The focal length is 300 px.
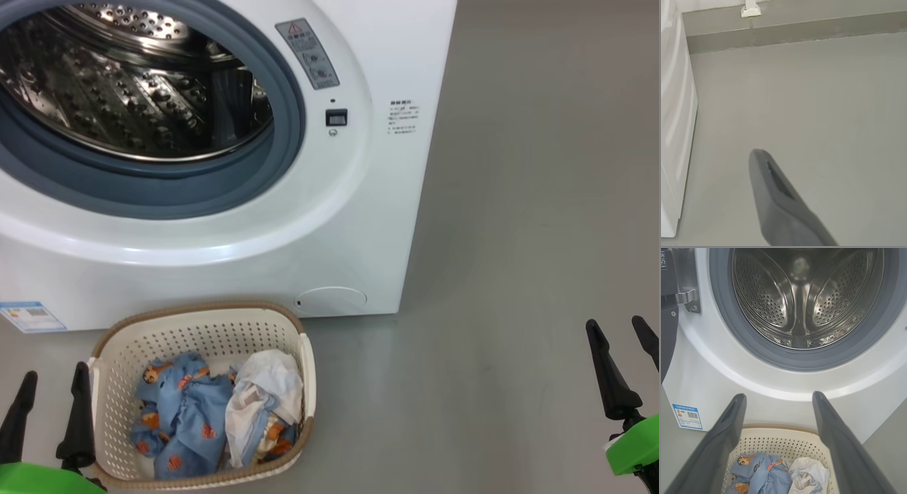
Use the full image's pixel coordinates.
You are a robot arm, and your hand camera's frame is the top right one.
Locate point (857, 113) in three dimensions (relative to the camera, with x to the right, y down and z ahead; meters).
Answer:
(0.162, -0.022, 0.786)

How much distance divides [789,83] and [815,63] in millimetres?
130

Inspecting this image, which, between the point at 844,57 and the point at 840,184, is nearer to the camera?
the point at 840,184

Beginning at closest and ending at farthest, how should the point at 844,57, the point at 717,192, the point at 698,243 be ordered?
the point at 698,243
the point at 717,192
the point at 844,57

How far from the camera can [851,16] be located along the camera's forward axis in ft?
3.478

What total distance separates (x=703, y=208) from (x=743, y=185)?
0.305 feet

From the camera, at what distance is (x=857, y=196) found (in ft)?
2.000

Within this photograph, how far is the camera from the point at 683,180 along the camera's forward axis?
22.92 inches

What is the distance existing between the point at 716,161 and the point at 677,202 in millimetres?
158

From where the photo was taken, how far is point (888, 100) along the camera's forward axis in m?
0.827

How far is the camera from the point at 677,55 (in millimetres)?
576

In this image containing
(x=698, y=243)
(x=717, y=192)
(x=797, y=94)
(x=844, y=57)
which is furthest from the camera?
(x=844, y=57)

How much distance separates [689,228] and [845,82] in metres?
0.568

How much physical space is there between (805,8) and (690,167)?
29.06 inches

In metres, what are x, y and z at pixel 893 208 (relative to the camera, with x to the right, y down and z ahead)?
(0.175, 0.144, 0.595)

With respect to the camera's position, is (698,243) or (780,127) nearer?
(698,243)

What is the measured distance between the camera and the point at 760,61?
39.06 inches

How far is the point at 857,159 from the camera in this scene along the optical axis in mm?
677

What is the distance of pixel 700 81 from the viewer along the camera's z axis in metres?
0.897

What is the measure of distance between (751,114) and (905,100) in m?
0.355

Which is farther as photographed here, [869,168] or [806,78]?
[806,78]

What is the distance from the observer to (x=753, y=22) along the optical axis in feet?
3.419

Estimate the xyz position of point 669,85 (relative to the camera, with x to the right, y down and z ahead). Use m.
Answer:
(-0.195, -0.065, 0.499)
